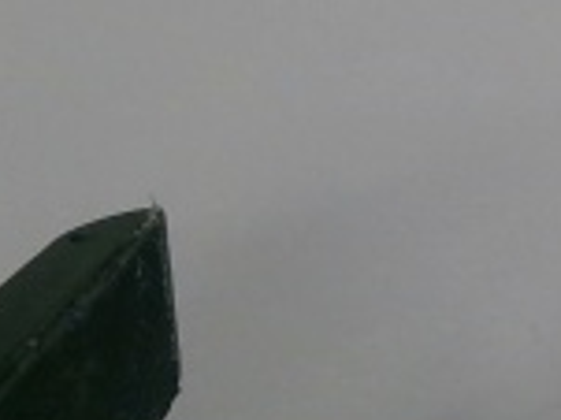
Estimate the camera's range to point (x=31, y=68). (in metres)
It's about 0.227 metres away.

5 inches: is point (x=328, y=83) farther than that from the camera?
yes

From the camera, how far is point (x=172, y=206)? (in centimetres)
I'd say 18.6 centimetres.

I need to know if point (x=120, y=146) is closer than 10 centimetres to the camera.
no

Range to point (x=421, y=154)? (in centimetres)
18.4 centimetres or so.

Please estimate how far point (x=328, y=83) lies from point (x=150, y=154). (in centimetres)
About 4.7 centimetres apart.

